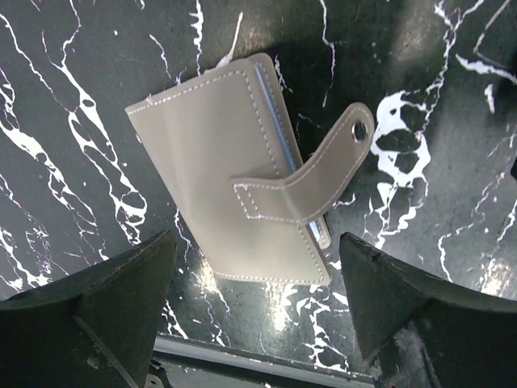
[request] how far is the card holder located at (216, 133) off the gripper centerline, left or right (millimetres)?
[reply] left by 15 mm
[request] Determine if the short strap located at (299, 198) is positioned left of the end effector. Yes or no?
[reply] no
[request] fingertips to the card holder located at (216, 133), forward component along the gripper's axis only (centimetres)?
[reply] 1.7 cm
